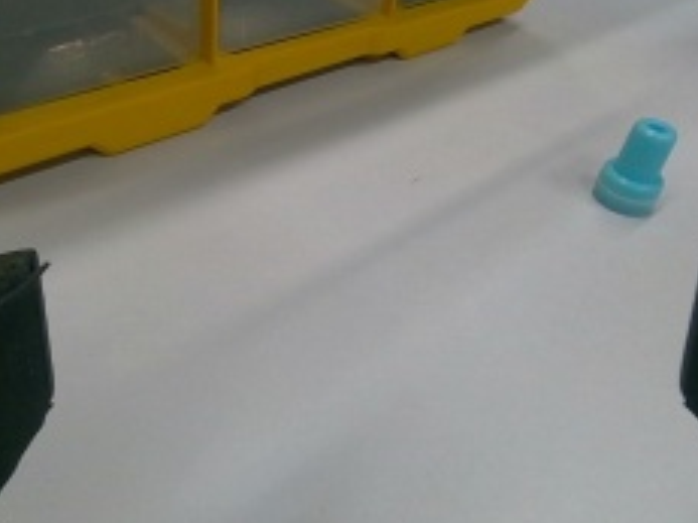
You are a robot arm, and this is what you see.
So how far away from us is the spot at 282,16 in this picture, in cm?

The camera is 31.3cm from the spot at 282,16.

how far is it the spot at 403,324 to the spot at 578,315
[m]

Roughly 0.065m in a straight line.

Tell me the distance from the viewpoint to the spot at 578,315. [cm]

Depth: 24.2cm.

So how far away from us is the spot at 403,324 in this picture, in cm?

The spot at 403,324 sits about 22.5cm away.

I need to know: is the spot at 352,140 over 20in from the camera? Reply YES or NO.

NO

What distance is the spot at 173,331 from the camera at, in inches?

About 8.1in.

